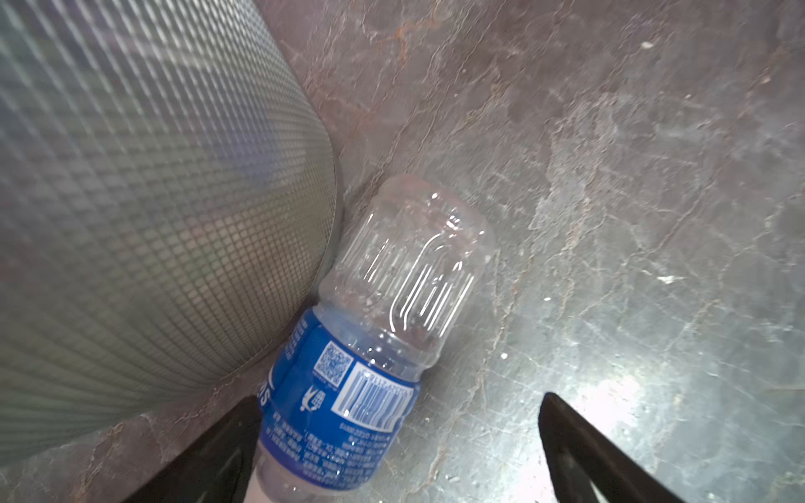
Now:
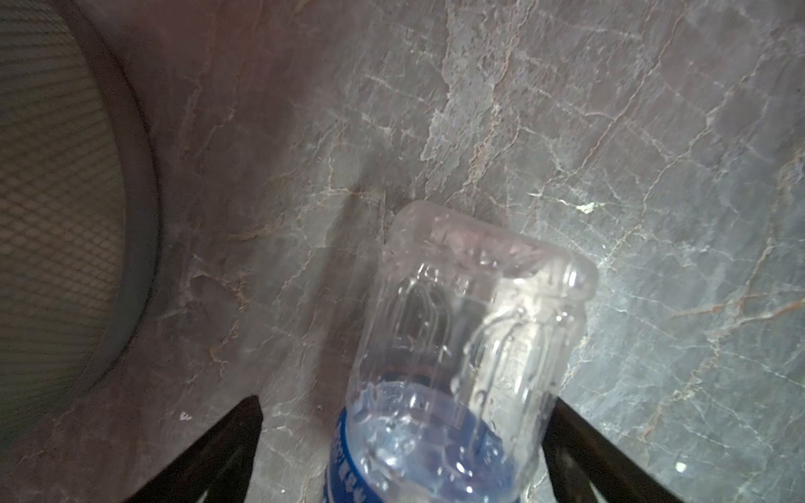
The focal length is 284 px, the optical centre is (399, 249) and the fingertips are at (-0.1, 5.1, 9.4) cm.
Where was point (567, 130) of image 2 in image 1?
[644, 220]
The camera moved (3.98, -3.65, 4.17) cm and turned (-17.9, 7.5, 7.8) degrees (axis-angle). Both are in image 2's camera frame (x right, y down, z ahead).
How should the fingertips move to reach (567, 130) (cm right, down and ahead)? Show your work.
Match in image 1: (644, 220)
Lens distortion: small, but non-square pixels can throw off triangulation
Depth ≈ 11.9 cm
Right of the camera ≈ 7.1 cm
Down from the camera ≈ -4.7 cm
From the fingertips = (right, down, depth) - fingertips = (7.1, -4.7, 11.9) - (-0.1, 5.1, 9.4) = (7.2, -9.8, 2.5) cm
Between the fingers? no
